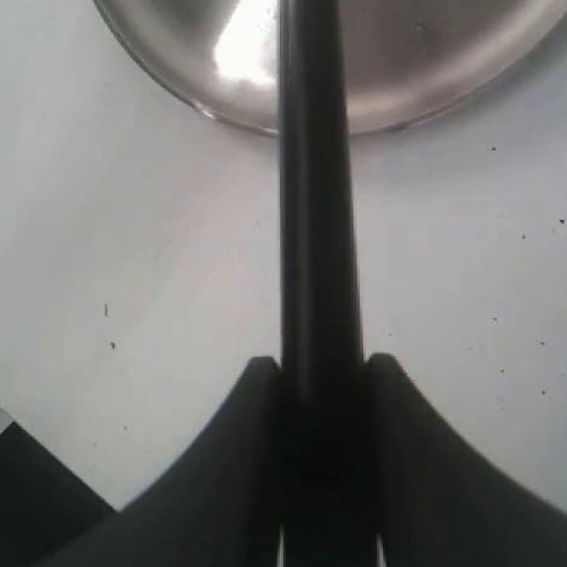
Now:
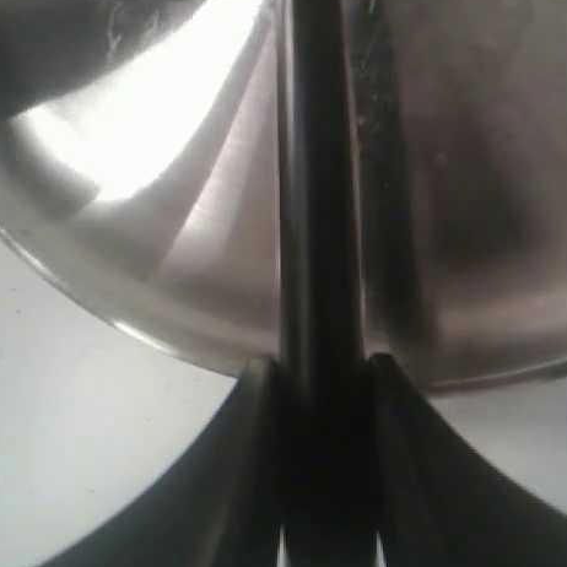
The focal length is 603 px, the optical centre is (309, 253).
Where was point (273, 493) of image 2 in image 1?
on the gripper
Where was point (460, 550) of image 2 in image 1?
on the gripper
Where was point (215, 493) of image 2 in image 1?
on the gripper
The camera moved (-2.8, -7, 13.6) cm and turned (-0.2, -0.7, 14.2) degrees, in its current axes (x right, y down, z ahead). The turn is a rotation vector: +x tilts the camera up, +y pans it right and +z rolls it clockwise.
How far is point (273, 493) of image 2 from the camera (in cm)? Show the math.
In image 1: it moves with the camera, so can't triangulate
Estimated depth ≈ 7.3 cm
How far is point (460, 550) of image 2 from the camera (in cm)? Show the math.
In image 1: it moves with the camera, so can't triangulate
Estimated depth ≈ 5.9 cm
